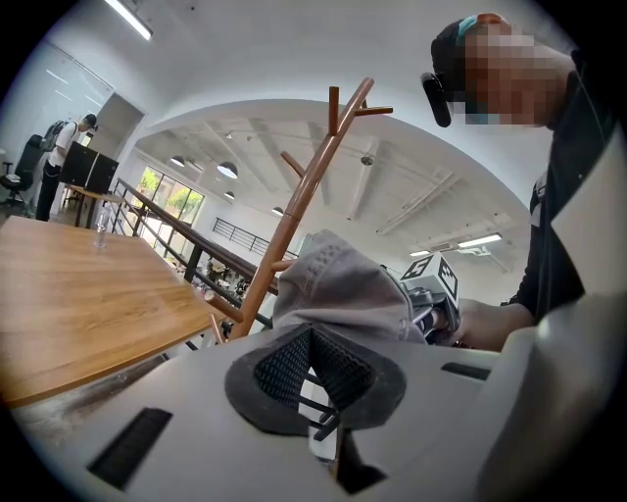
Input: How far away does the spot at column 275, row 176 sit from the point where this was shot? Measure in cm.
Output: 473.6 centimeters
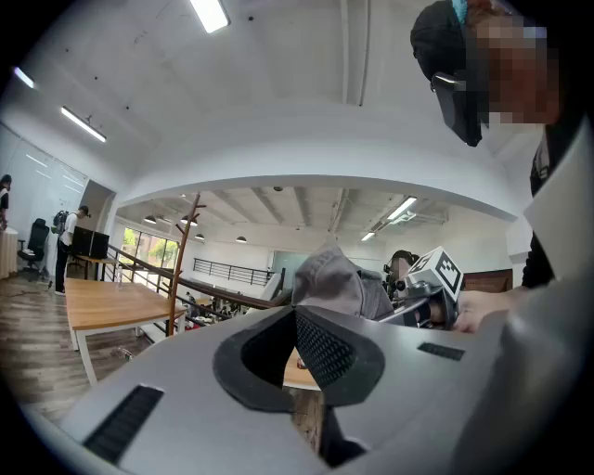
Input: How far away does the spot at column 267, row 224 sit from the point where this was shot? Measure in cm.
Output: 619.1 centimeters
